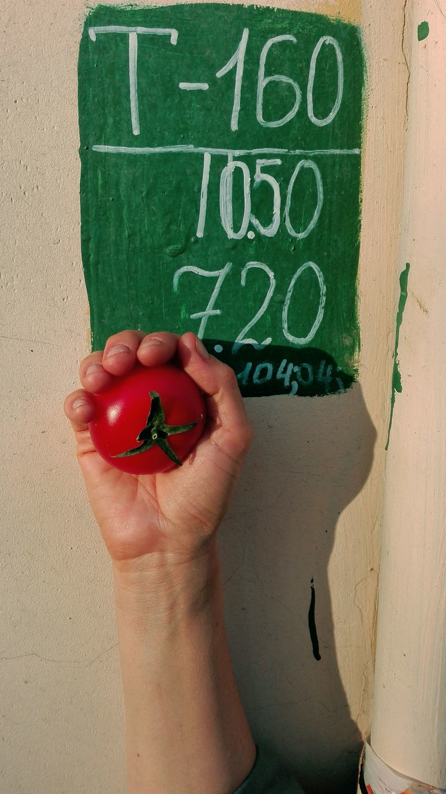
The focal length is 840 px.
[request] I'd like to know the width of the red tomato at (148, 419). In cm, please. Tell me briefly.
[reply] A gripper closing on the red tomato at (148, 419) needs an opening of about 6 cm.
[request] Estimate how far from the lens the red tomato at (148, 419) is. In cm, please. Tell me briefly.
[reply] The estimated depth of the red tomato at (148, 419) from the camera is 44 cm.
